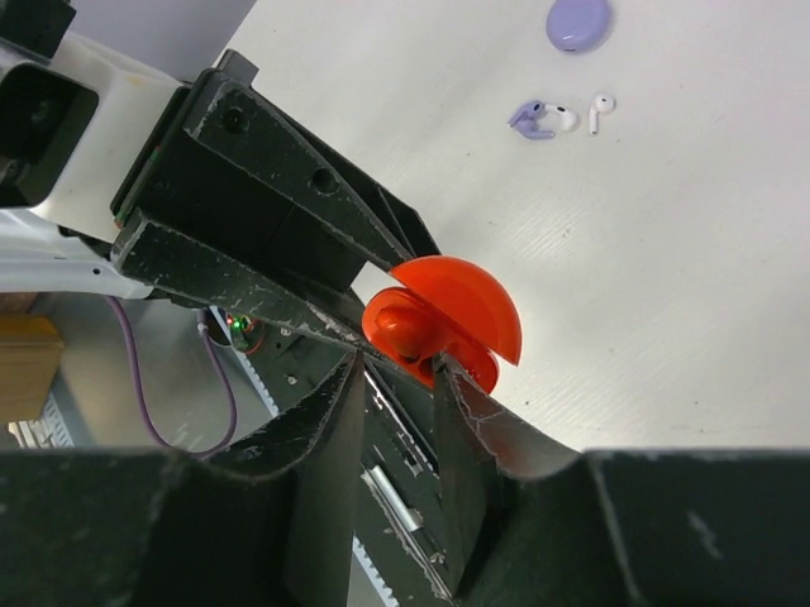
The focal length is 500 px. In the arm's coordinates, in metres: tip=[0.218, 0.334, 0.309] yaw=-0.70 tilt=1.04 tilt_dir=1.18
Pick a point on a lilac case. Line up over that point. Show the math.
Lilac case: pixel (577, 24)
Going straight down, the gripper lands at: (404, 360)
Offset right in the picture ≈ 0.023 m
Offset up in the picture ≈ 0.263 m
Picture right, in the arm's axes = (cos(yaw), sin(yaw)) = (cos(-0.70), sin(-0.70)) = (0.765, -0.644)
Picture up, in the arm's axes = (-sin(yaw), cos(yaw)) = (0.644, 0.765)
Move = offset right × picture right + offset up × picture up = 0.023 × (0.765, -0.644) + 0.263 × (0.644, 0.765) = (0.187, 0.186) m
Goal = tip + move = (0.218, 0.334) + (0.187, 0.186) = (0.405, 0.520) m
Length of the move = √(0.187² + 0.186²) = 0.264 m
Lined up to begin with (within 0.02 m)? 0.264 ≥ 0.02, so no
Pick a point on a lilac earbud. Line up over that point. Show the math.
Lilac earbud: pixel (524, 119)
Going straight down, the gripper lands at: (404, 360)
Offset right in the picture ≈ -0.025 m, after correcting for the viewing angle (in raw pixels, the point is right of the landing spot)
Offset up in the picture ≈ 0.197 m
Picture right, in the arm's axes = (cos(yaw), sin(yaw)) = (cos(-0.70), sin(-0.70)) = (0.765, -0.644)
Picture up, in the arm's axes = (-sin(yaw), cos(yaw)) = (0.644, 0.765)
Move = offset right × picture right + offset up × picture up = -0.025 × (0.765, -0.644) + 0.197 × (0.644, 0.765) = (0.108, 0.167) m
Goal = tip + move = (0.218, 0.334) + (0.108, 0.167) = (0.326, 0.501) m
Length of the move = √(0.108² + 0.167²) = 0.199 m
Lined up to begin with (within 0.02 m)? 0.199 ≥ 0.02, so no
